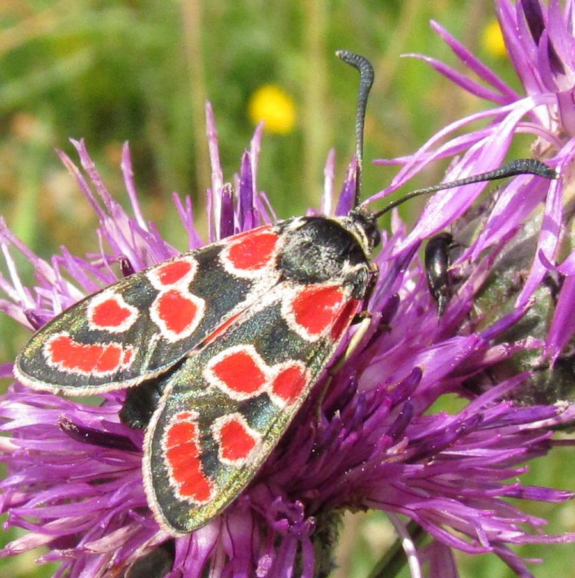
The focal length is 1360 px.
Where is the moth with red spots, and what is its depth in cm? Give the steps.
Location: (217, 347)
Edges: (125, 420), (540, 167)
Size in pixels = √((540 − 125)² + (420 − 167)²) = 486 px
Physical size ≈ 2.1 cm
Depth = focal length × physical size / size in pixels = 1360 × 2.1 / 486 = 5.9 cm
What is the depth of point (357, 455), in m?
0.061
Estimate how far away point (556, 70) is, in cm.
6.3
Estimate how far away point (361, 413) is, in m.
0.061
